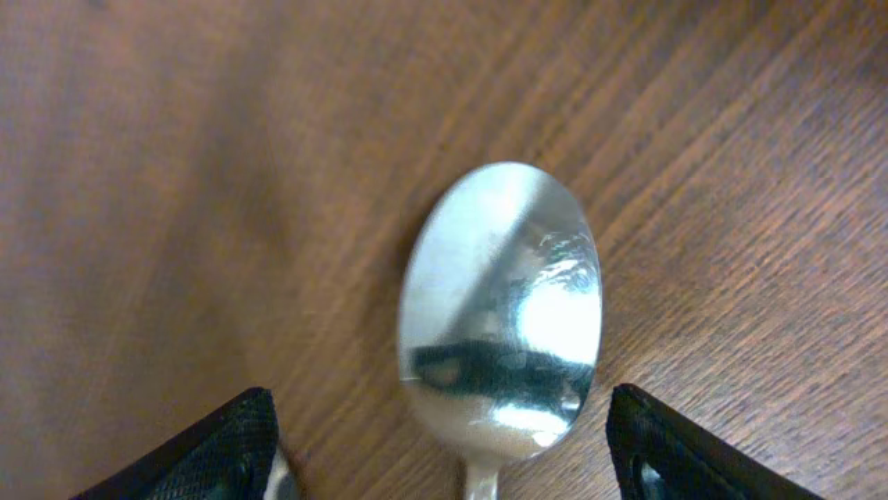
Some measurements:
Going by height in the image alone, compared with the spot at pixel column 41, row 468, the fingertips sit higher.
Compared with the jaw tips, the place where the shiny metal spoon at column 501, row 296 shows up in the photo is higher.
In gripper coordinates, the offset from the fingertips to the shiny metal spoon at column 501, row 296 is 13 mm to the right, 22 mm up and 9 mm forward.
